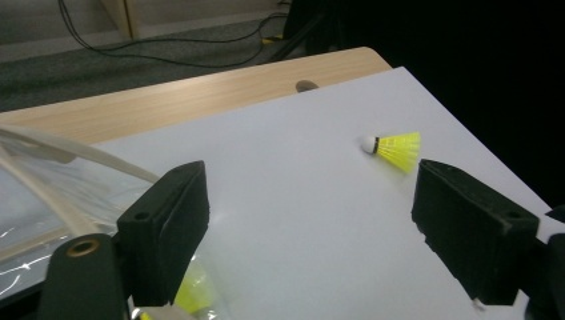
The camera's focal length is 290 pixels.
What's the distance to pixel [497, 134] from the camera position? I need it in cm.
approximately 86.7 cm

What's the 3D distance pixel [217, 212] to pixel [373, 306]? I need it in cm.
approximately 21.3 cm

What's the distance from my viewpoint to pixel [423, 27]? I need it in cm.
approximately 109.1 cm

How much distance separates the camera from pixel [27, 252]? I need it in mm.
approximately 276 mm

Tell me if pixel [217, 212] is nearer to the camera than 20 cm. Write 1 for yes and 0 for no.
0

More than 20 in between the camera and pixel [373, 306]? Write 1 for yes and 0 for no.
0

